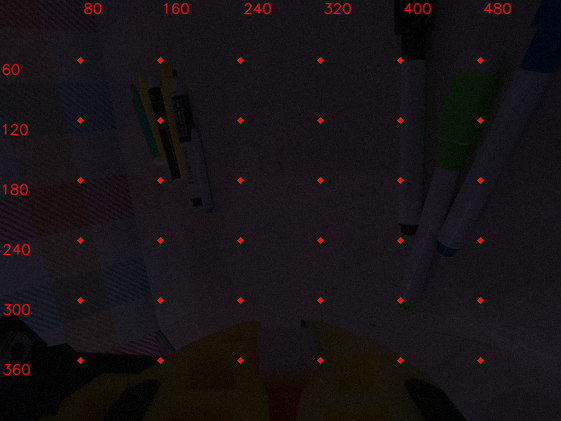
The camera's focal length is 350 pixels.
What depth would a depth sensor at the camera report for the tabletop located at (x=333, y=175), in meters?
approximately 0.196 meters
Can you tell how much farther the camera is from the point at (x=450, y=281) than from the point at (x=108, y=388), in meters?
approximately 0.055 meters
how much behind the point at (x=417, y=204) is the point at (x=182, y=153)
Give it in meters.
approximately 0.188 meters
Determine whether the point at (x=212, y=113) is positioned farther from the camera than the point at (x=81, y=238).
no
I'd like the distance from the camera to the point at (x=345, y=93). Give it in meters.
approximately 0.175 meters
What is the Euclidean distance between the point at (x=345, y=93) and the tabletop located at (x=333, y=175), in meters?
approximately 0.045 meters
